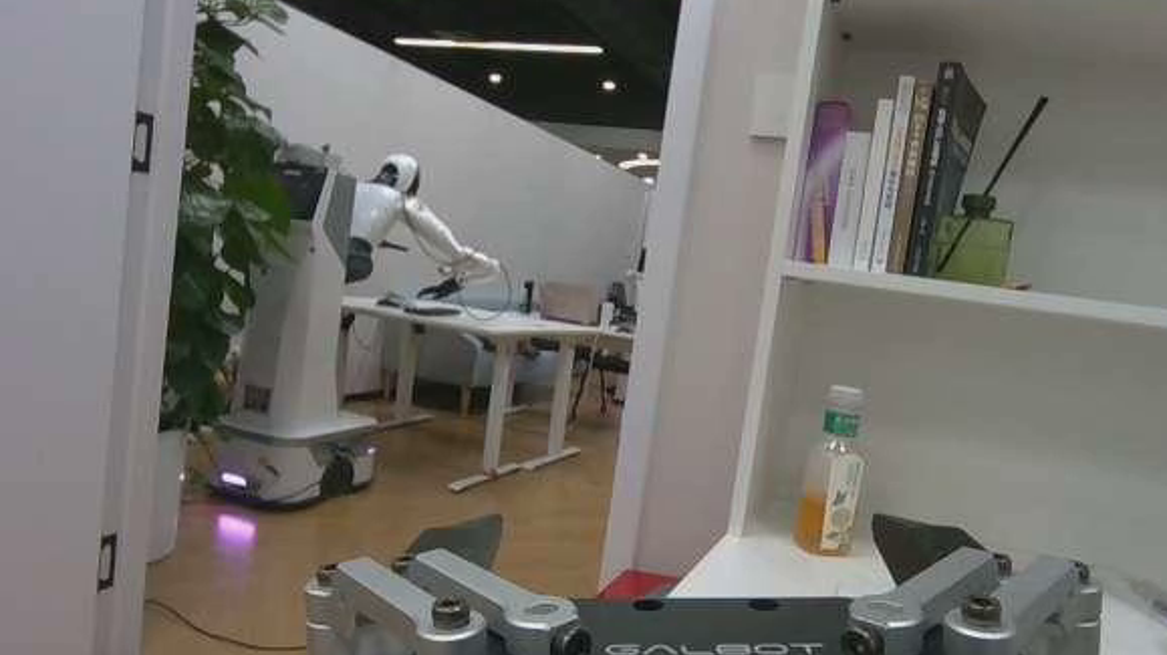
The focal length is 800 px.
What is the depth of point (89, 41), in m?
1.480
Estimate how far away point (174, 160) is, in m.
1.694
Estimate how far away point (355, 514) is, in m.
2.929
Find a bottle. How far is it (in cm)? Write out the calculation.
Position in the image: (835, 466)
Edges: (819, 552), (851, 388)
Span in pixels = √((851 - 819)² + (552 - 388)²) = 167 px
True span ≈ 19.8 cm
Depth = focal length × true span / span in pixels = 800 × 19.8 / 167 = 94.9 cm
